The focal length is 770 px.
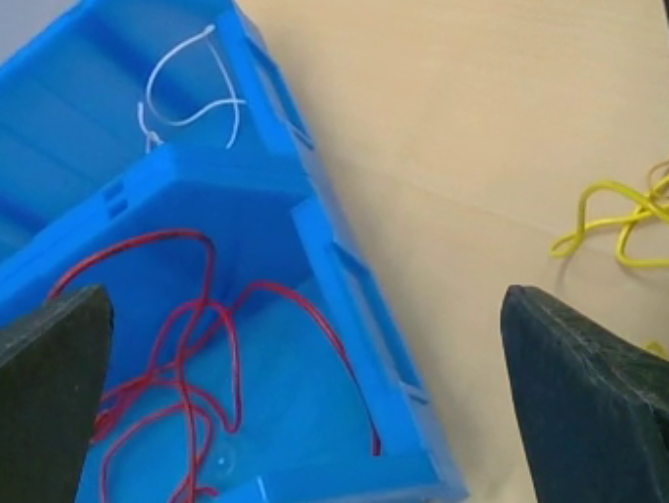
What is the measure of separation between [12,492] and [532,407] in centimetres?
8.4

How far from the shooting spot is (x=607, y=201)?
1.102 ft

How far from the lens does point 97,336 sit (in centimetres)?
14.4

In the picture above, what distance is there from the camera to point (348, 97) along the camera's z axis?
1.434 feet

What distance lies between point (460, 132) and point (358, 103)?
0.070 metres

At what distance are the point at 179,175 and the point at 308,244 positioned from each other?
0.063 metres

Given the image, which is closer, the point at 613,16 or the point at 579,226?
the point at 579,226

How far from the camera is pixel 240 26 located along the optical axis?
42.2cm

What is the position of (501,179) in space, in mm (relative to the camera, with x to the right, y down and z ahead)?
(80, -34, 366)

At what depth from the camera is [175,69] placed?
17.73 inches

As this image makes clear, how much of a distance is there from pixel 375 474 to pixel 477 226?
145 millimetres

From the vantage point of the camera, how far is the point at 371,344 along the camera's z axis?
0.302 m

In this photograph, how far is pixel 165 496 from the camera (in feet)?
1.253

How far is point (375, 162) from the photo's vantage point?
0.409 metres

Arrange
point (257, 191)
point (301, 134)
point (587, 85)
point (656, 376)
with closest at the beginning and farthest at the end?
point (656, 376)
point (257, 191)
point (587, 85)
point (301, 134)

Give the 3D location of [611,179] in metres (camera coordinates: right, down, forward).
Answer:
(0.123, -0.032, 0.339)

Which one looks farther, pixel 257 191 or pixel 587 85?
pixel 587 85

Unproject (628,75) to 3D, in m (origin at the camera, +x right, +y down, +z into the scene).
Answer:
(0.138, -0.082, 0.355)

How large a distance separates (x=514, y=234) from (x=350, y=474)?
0.149m

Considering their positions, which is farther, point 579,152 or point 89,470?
point 89,470

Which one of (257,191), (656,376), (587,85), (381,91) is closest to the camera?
(656,376)

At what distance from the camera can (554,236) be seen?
34.2cm

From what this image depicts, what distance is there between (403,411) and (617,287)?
0.354 feet
